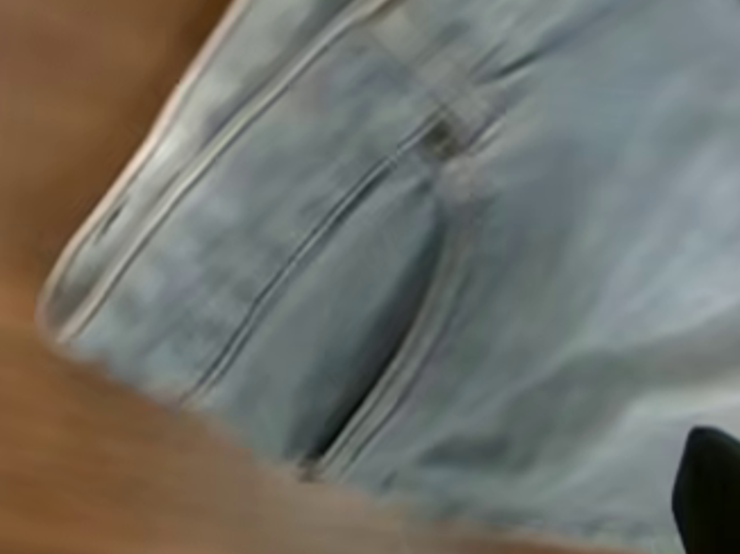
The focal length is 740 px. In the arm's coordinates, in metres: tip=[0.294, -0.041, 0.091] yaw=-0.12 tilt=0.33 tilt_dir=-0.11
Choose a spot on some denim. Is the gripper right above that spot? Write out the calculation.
Denim: at (548, 205)
Where the gripper would land: (184, 161)
Offset right in the image ~ 0.110 m
Offset up in the image ~ -0.027 m
Image right, in the arm's axes = (cos(yaw), sin(yaw)) = (cos(-0.12), sin(-0.12)) = (0.993, -0.120)
Image up, in the arm's axes = (-sin(yaw), cos(yaw)) = (0.120, 0.993)
Move = offset right * image right + offset up * image up = 0.110 * (0.993, -0.120) + (-0.027) * (0.120, 0.993) = (0.106, -0.040) m
Goal = tip + move = (0.294, -0.041) + (0.106, -0.040) = (0.400, -0.081) m
Distance to move = sqrt(0.106**2 + (-0.040)**2) = 0.113 m
Lined up (within 0.02 m)? 0.113 >= 0.02, so no
